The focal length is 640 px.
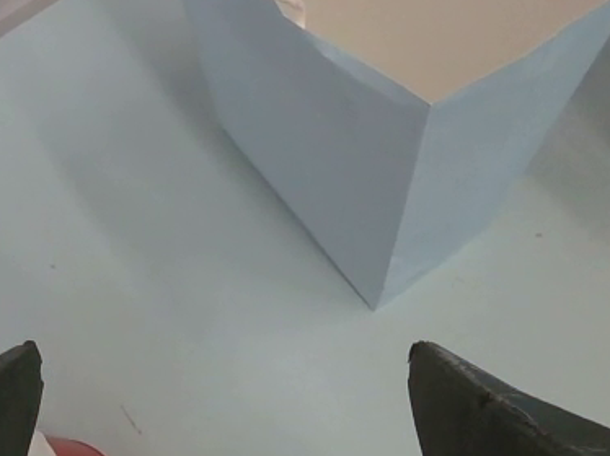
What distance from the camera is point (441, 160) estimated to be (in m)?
0.286

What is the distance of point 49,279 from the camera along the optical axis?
1.620ft

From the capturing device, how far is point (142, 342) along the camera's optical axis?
47.2cm

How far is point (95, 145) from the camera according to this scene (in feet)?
1.777

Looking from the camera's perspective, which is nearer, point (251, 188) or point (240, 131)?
point (240, 131)

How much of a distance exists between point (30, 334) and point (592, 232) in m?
0.437

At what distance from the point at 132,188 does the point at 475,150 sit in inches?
12.34

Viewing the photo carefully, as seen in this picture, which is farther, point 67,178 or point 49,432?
point 67,178

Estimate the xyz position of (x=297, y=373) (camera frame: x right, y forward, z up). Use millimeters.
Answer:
(-6, 462, -107)

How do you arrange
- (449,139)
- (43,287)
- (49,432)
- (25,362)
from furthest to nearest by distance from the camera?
(43,287) > (49,432) > (449,139) > (25,362)

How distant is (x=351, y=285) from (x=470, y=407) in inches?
14.71

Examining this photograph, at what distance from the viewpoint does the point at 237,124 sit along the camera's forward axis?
18.79 inches

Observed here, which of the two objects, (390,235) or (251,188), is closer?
(390,235)

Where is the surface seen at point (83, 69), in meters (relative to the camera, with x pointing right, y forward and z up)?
(-0.201, 0.573, 0.145)

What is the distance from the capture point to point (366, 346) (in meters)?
0.470

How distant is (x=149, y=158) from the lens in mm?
535

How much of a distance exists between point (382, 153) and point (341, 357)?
219mm

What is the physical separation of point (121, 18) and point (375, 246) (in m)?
0.364

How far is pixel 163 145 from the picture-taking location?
540mm

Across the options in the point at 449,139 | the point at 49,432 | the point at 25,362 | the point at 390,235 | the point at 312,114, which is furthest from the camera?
the point at 49,432

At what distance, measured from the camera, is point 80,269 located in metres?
0.497

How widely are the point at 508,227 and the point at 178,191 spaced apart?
0.259 meters

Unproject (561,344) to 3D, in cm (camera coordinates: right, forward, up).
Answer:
(18.1, 46.9, -8.4)
